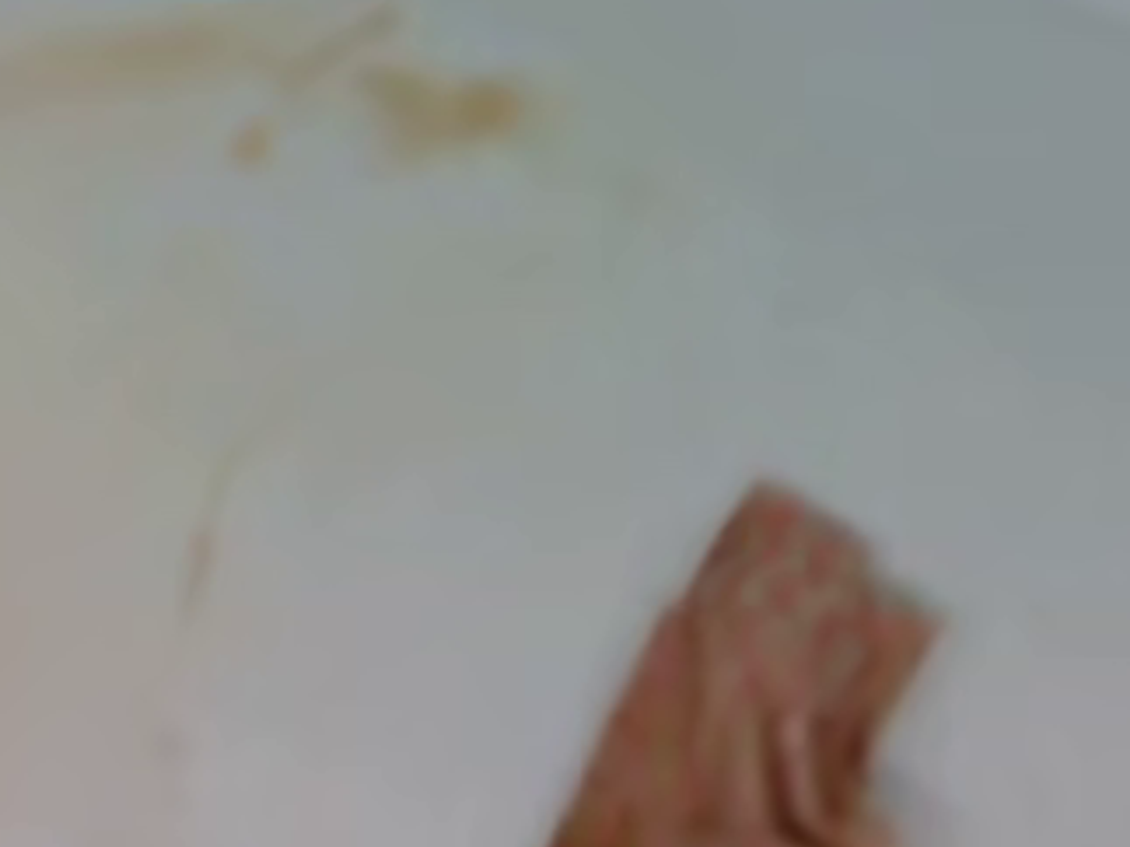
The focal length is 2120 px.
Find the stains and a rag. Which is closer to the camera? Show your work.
Stains: pixel (166, 78), depth: about 57.2 cm
Rag: pixel (739, 750), depth: about 46.3 cm
Compare the depths: 46.3 < 57.2
Answer: rag
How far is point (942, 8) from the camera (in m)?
0.623
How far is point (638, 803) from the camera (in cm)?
46.1
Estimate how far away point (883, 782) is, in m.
0.478
